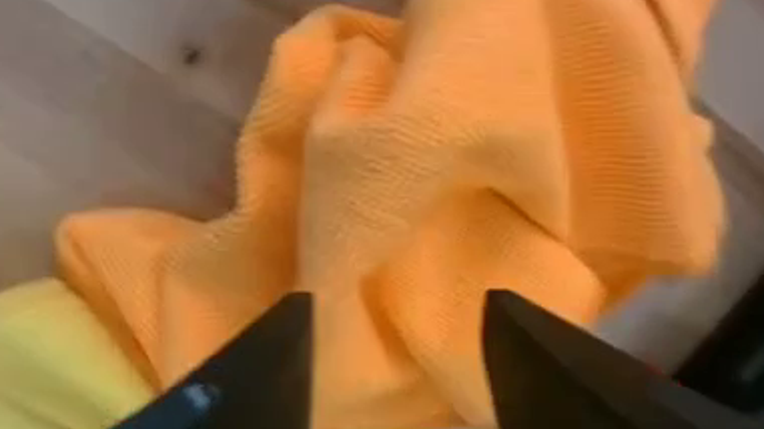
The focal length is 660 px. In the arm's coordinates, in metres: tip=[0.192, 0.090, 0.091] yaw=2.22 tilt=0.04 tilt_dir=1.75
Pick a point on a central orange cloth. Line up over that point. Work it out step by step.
Central orange cloth: at (474, 149)
Where the gripper would land: (395, 234)
Offset right in the picture ≈ 0.015 m
Offset up in the picture ≈ 0.020 m
Picture right, in the arm's axes = (cos(yaw), sin(yaw)) = (cos(2.22), sin(2.22)) = (-0.605, 0.797)
Picture up, in the arm's axes = (-sin(yaw), cos(yaw)) = (-0.797, -0.605)
Move = offset right * picture right + offset up * picture up = 0.015 * (-0.605, 0.797) + 0.020 * (-0.797, -0.605) = (-0.025, 0.000) m
New position = tip + move = (0.192, 0.090) + (-0.025, 0.000) = (0.167, 0.090) m
Distance to move = sqrt((-0.025)^2 + 0.000^2) = 0.025 m
Lined up before the move (within 0.02 m)? 0.025 >= 0.02, so no
